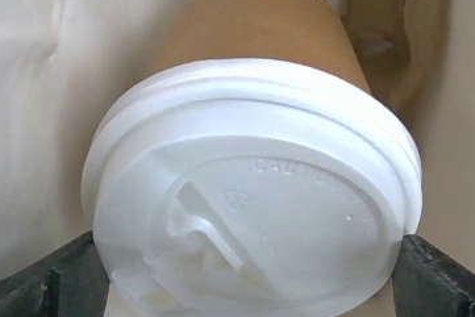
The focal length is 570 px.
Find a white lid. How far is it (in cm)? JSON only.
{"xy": [253, 178], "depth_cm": 12.6}
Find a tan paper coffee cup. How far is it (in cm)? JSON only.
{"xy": [257, 13], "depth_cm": 15.6}
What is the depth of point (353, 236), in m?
0.137
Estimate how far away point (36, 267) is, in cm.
11.5
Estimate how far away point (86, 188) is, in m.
0.134
